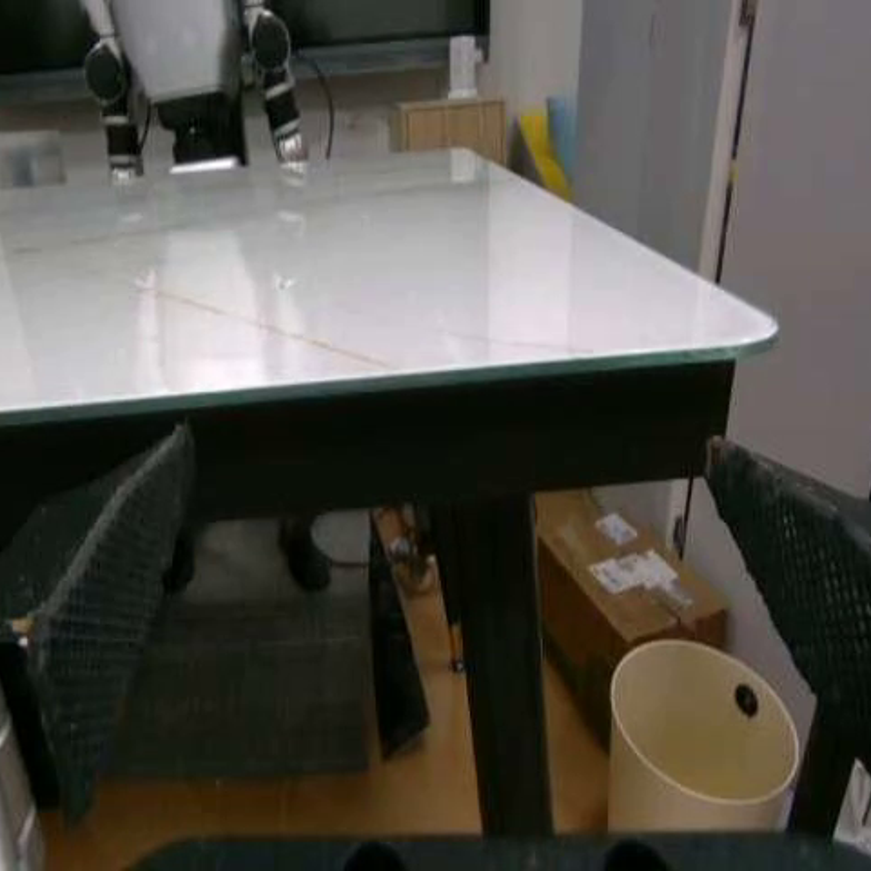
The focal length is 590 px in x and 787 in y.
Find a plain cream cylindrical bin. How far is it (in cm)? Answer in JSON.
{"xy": [703, 733], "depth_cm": 86.0}
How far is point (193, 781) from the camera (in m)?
1.03
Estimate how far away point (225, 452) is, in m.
0.22
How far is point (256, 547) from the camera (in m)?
1.34
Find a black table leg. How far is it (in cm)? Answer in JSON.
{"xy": [485, 539], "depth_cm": 31.3}
